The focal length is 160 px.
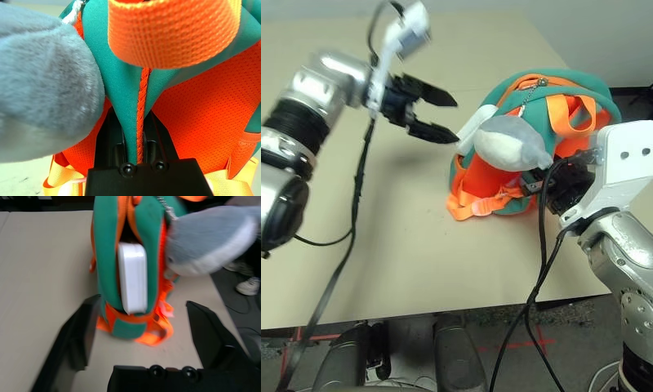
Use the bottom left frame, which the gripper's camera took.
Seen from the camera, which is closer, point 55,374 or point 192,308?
point 55,374

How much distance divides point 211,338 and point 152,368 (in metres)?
0.046

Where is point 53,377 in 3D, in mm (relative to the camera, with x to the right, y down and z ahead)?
(-29, 31, 60)

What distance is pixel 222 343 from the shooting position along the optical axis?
79 mm

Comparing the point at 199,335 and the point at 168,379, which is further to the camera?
the point at 199,335

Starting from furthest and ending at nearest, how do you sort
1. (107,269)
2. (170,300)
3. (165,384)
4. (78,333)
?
(170,300)
(107,269)
(78,333)
(165,384)

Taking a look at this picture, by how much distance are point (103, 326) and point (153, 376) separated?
254mm

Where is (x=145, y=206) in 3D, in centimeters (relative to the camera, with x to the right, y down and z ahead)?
(1.4, -8.3, 15.0)

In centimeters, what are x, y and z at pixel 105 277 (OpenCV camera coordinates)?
(-2.7, -1.8, 17.5)

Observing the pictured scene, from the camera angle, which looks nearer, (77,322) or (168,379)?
(168,379)

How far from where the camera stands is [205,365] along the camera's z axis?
0.311ft

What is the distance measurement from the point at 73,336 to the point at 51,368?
0.061ft

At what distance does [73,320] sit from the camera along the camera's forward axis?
0.292 ft

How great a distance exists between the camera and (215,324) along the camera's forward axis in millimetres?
90

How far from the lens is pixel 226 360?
3.21 inches

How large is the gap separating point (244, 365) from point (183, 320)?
25.7 cm

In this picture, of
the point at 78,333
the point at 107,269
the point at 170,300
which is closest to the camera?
the point at 78,333

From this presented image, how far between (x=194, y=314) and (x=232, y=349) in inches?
1.56

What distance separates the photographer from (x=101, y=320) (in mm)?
306

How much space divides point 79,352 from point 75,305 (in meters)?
0.263

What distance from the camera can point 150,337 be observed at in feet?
0.968

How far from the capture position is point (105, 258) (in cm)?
16.4

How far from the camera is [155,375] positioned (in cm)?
6.1
